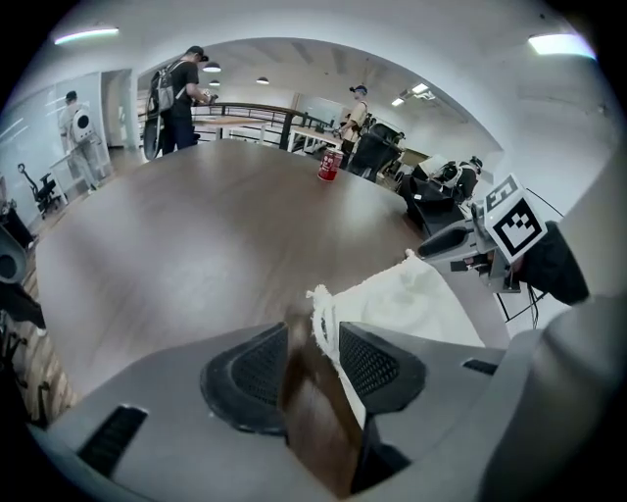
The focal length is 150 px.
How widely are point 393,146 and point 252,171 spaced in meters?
1.671

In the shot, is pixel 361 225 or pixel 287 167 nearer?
pixel 361 225

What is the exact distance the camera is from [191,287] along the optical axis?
12.1cm

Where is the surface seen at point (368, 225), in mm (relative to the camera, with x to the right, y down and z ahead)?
(114, -54, 300)

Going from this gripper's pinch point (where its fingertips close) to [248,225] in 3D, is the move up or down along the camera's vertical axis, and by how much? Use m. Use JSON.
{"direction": "up", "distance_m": 0.089}

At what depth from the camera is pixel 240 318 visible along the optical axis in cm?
12.0

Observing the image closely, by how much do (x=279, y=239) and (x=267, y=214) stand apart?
0.061 m

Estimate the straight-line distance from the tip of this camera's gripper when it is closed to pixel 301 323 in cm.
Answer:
3.6

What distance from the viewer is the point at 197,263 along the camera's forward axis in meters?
0.139

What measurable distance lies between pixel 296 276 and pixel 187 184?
0.949 ft

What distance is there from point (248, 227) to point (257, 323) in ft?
0.429

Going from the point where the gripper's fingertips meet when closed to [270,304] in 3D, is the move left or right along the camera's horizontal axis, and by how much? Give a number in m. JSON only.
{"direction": "left", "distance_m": 0.051}

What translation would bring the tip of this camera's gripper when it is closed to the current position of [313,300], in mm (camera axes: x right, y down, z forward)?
(-10, 0, 43)

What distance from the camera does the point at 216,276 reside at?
13.8 centimetres

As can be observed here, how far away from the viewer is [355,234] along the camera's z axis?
0.259 meters

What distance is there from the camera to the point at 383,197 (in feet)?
1.547

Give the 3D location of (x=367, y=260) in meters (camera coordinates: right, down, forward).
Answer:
(0.083, 0.015, 0.223)

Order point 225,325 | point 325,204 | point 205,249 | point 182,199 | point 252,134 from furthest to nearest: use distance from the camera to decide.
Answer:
point 252,134 > point 325,204 > point 182,199 > point 205,249 > point 225,325

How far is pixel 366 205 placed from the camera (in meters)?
0.371

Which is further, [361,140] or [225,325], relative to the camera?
[361,140]

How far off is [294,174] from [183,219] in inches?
11.82

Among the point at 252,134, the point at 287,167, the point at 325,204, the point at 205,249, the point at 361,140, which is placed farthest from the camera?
the point at 252,134

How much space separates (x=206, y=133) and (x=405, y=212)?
389.7 centimetres

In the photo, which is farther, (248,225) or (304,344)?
(248,225)

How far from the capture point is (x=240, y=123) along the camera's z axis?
1.266 meters

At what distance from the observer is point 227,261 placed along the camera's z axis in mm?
154

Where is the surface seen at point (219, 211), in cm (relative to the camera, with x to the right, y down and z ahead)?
(-14.8, -6.2, 20.4)
